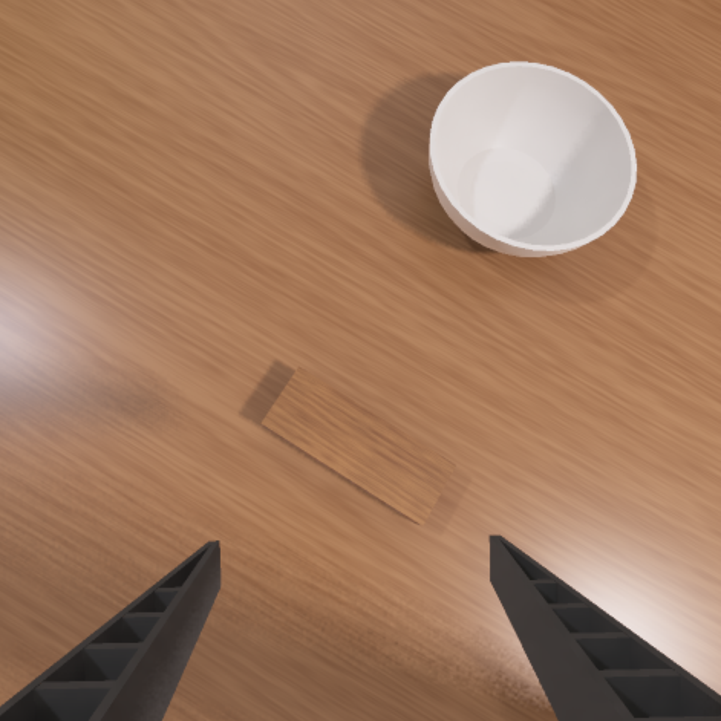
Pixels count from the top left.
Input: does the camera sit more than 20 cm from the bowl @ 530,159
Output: Yes
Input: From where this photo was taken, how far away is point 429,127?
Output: 36.5 cm
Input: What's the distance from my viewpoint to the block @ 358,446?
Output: 29.4 cm
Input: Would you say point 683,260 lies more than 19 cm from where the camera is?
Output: Yes
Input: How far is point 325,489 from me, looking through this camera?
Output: 30.5 cm
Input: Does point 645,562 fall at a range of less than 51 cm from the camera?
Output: Yes
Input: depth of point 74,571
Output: 28.3 cm
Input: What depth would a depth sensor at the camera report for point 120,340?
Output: 31.2 cm
